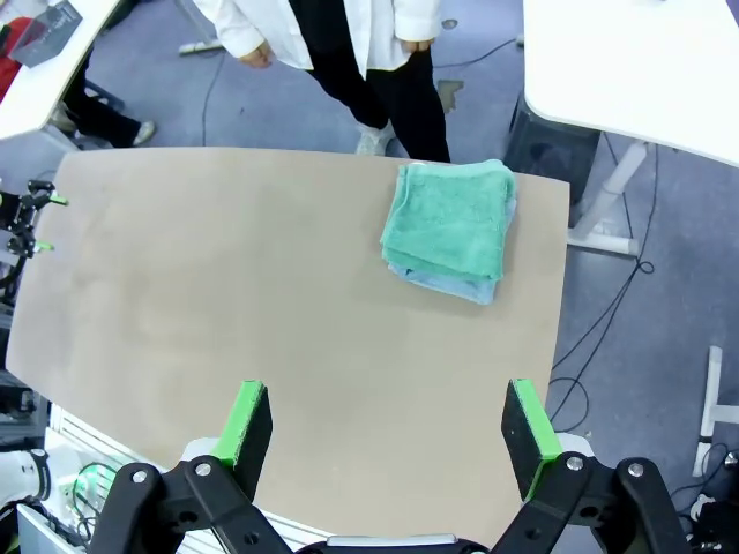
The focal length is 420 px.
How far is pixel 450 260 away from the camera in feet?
1.77

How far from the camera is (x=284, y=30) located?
73.1cm

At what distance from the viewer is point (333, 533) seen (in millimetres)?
551

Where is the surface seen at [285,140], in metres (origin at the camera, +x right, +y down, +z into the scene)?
(-0.393, -0.665, 1.794)

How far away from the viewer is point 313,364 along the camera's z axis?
615 millimetres

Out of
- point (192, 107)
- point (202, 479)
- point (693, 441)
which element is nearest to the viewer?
point (202, 479)

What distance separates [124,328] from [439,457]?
2.005 feet

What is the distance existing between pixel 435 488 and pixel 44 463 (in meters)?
0.88

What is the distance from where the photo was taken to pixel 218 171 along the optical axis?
73.2 centimetres

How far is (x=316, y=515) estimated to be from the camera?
22.12 inches

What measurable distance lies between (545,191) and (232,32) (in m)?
0.70

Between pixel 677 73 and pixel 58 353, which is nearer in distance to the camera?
pixel 677 73

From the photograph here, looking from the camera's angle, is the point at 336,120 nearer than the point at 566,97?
No

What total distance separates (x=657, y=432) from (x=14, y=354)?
2.04 meters

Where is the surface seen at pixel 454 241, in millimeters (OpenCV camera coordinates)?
(109, -60, 547)

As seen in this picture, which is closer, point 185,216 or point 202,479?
point 202,479

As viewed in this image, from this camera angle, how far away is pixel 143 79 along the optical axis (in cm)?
216.4

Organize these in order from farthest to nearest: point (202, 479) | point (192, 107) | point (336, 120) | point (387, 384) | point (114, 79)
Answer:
point (114, 79) > point (192, 107) > point (336, 120) > point (387, 384) > point (202, 479)

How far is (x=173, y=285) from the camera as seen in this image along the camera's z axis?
0.70 meters

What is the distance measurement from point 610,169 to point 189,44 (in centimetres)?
239.4

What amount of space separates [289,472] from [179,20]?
2.94 meters

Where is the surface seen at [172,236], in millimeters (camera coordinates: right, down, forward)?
(-375, -95, 721)

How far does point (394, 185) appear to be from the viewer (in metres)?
0.66
